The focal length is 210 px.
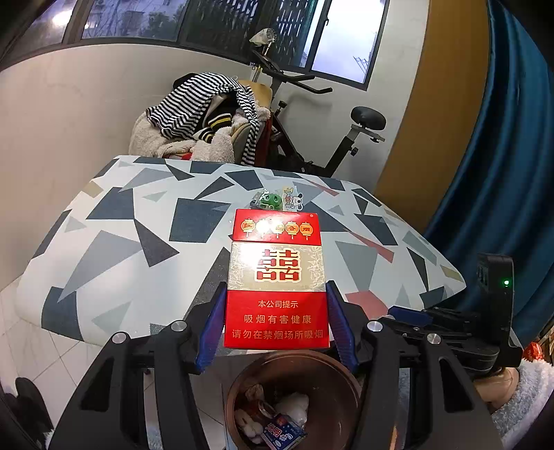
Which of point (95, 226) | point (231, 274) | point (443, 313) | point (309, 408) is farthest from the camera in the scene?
point (309, 408)

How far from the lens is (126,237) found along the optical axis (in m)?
0.29

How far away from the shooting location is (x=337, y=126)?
1300 millimetres

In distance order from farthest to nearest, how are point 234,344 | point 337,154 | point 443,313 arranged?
1. point 337,154
2. point 443,313
3. point 234,344

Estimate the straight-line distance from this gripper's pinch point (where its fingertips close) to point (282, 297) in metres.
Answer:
0.01

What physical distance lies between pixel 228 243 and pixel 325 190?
0.42 m

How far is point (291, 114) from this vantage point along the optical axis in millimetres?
1422

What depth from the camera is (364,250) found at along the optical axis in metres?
0.43

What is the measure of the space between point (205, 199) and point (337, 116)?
1230 mm

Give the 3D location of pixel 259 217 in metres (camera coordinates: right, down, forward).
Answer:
(-0.011, -0.009, 0.146)

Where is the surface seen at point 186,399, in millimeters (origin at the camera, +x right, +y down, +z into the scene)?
(-25, 48, 42)

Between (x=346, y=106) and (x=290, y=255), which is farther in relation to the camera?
(x=346, y=106)

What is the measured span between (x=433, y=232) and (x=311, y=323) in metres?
0.88

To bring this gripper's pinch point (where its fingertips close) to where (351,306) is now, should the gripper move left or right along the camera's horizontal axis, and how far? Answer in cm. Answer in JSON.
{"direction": "right", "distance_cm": 3.7}

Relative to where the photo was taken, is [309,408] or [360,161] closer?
[309,408]

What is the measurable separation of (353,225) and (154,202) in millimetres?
468

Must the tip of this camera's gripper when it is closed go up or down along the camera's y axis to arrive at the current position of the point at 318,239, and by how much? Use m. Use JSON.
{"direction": "up", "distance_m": 0.029}

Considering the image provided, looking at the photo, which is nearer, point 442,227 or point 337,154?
point 442,227

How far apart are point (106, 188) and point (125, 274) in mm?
290

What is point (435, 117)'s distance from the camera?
0.56m

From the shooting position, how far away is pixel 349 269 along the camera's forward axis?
1.211 ft

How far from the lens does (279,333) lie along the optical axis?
0.11 meters

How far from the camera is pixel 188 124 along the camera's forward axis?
81.4 centimetres

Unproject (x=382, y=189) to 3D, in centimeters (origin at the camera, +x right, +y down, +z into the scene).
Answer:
(45.5, -17.2, 81.3)

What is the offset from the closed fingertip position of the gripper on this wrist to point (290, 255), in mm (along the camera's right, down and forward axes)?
(9, -19, 0)

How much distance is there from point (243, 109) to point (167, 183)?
0.54 meters

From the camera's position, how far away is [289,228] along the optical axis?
0.14 metres
